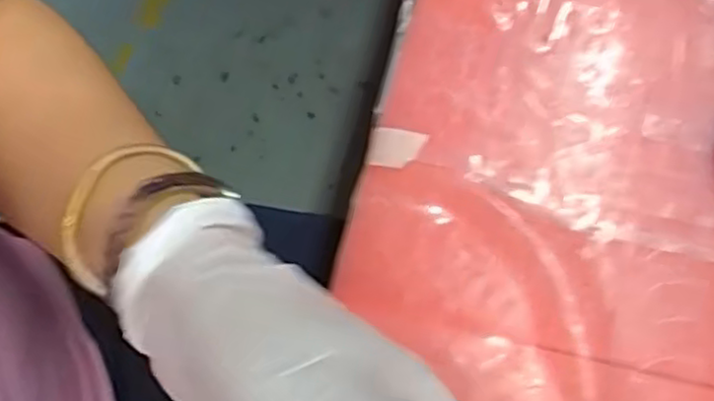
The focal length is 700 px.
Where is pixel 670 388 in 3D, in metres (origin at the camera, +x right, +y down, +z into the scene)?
(0.124, 0.075, 0.266)

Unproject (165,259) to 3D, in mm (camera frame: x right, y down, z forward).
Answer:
(-57, 18, 219)

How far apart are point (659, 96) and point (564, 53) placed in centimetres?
4.9

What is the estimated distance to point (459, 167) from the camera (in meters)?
0.311

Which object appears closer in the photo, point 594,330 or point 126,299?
point 126,299

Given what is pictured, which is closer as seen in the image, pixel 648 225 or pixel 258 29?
pixel 648 225

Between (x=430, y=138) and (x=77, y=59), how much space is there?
153mm

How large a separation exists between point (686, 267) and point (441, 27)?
0.524ft

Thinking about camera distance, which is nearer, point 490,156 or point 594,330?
point 594,330

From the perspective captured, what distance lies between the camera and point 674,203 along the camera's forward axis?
29.5 centimetres

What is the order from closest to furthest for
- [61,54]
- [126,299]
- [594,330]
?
[126,299]
[594,330]
[61,54]

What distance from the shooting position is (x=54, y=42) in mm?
312

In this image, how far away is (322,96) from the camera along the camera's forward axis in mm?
1171

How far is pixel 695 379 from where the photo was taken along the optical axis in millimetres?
266

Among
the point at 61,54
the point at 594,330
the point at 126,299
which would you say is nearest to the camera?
the point at 126,299

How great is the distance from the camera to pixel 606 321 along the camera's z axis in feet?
0.914

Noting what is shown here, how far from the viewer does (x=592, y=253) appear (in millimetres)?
290

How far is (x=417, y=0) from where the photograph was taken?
347 millimetres

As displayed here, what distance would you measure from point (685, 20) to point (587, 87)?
64mm

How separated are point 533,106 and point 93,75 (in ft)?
0.629

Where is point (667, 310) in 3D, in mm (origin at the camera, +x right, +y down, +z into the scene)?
(128, 46, 278)

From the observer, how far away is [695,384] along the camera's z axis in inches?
10.45

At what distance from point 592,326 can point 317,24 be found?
1.009 metres
